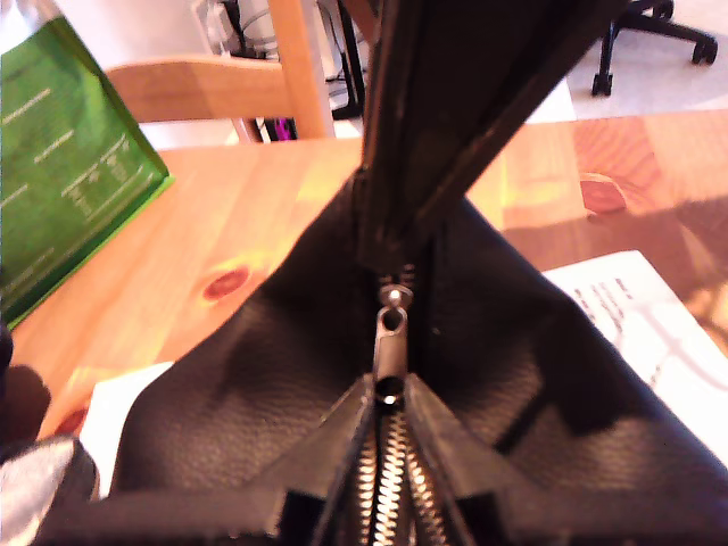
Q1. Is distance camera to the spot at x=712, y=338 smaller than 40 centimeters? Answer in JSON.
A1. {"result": true}

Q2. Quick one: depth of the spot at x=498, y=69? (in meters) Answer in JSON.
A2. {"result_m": 0.103}

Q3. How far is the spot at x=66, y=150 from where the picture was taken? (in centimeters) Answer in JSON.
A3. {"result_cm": 32.5}

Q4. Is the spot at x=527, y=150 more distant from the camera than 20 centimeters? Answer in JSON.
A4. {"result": true}

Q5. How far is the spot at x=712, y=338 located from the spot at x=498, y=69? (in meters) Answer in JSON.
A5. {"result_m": 0.199}

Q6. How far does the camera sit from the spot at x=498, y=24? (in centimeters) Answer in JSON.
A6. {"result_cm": 10.0}

